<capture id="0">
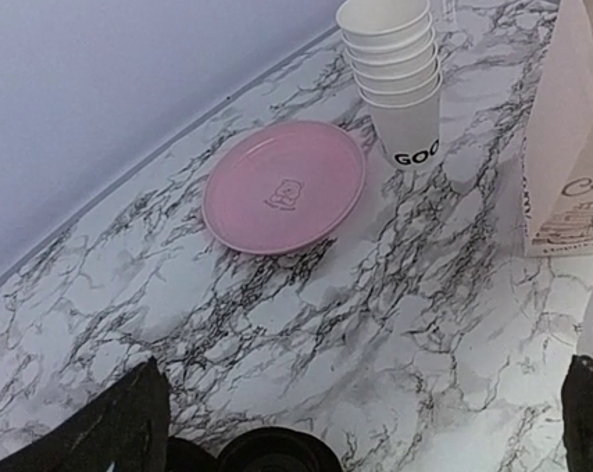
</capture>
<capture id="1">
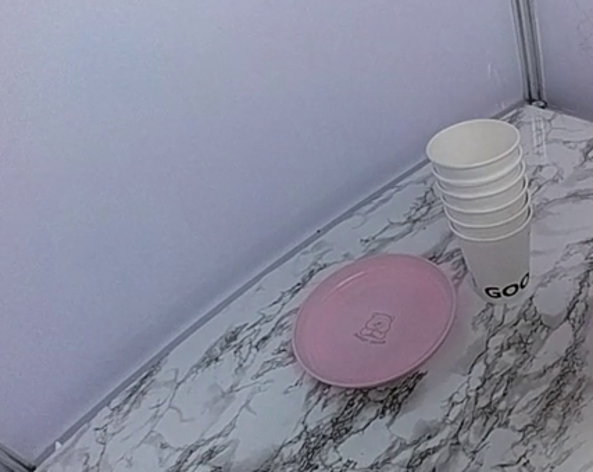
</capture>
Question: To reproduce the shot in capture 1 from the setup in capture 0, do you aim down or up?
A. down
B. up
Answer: B.

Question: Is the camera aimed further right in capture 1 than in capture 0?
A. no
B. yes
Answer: A.

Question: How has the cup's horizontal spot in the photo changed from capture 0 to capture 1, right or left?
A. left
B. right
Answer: B.

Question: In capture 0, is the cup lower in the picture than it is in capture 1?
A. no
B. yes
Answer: A.

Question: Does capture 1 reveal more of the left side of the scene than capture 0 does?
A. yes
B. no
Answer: A.

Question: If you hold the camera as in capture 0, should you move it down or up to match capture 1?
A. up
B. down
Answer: A.

